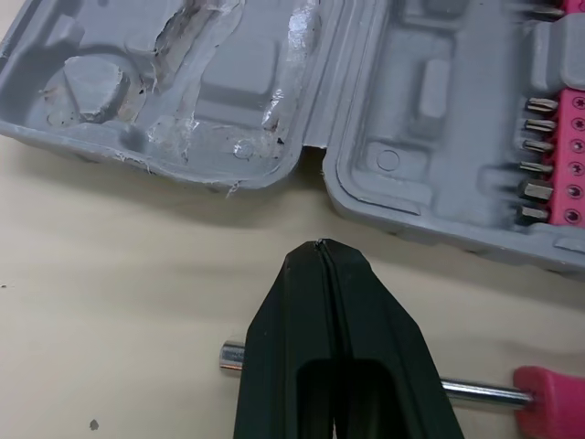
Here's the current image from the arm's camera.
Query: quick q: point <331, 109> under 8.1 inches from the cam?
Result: yes
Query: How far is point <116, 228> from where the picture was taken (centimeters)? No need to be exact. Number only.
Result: 13
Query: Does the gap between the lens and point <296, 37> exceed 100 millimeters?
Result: yes
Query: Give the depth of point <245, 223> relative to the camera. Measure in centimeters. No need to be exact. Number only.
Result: 12
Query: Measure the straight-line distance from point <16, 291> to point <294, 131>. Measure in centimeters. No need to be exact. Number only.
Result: 11
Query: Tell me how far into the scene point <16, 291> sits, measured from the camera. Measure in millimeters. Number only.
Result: 126
